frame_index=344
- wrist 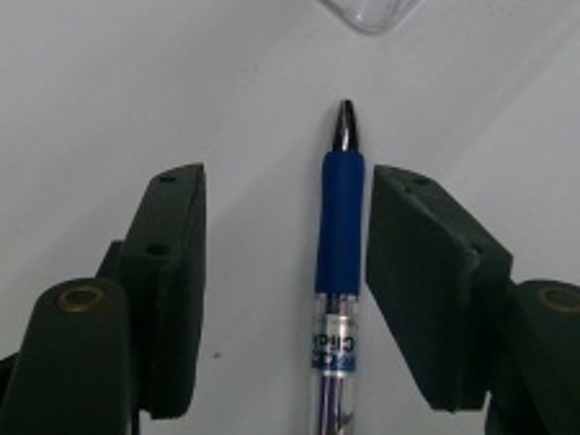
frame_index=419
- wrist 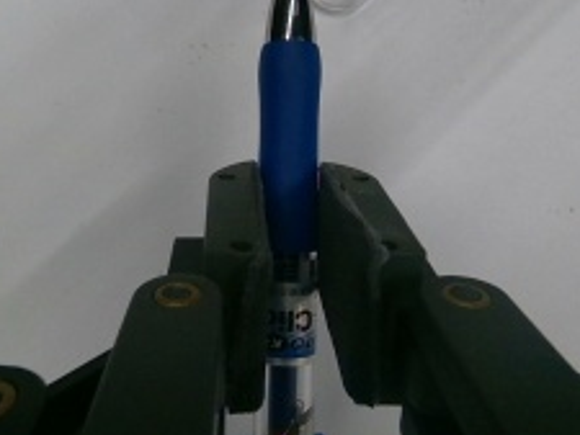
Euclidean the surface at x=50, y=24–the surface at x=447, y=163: 110 millimeters
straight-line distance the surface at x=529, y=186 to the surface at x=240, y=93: 79 millimeters
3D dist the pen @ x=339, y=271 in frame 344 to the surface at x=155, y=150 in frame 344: 62 millimeters
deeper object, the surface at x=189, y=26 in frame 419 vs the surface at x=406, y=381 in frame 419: the surface at x=189, y=26 in frame 419
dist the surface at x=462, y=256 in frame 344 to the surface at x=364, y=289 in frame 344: 77 millimeters
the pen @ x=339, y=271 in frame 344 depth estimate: 145 millimeters
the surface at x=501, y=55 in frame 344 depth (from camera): 167 millimeters
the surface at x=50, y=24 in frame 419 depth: 142 millimeters
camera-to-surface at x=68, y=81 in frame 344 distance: 162 millimeters
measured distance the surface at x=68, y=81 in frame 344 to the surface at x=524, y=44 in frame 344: 135 millimeters
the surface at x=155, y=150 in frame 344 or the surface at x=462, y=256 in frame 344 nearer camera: the surface at x=462, y=256 in frame 344
